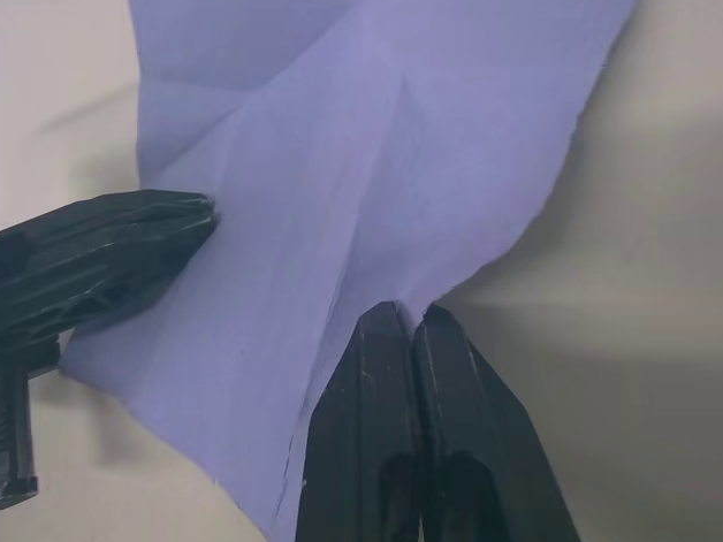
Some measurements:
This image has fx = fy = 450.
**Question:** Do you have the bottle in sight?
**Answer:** no

